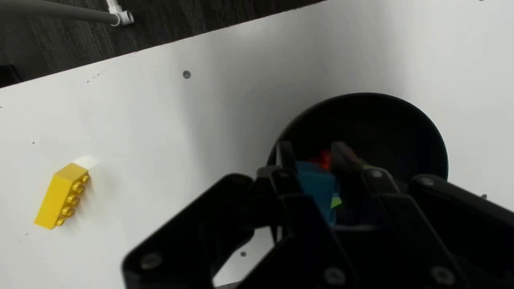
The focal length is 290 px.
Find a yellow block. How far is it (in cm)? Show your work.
Pixel: (70, 179)
Endpoints: (49, 229), (76, 164)
Span in pixels = √((76 − 49)² + (229 − 164)²) = 70 px
True span ≈ 7.1 cm
Distance from the camera = focal length × true span / span in pixels = 290 × 7.1 / 70 = 29.4 cm
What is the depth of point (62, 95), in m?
0.298
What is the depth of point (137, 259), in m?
0.080
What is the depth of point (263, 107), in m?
0.310
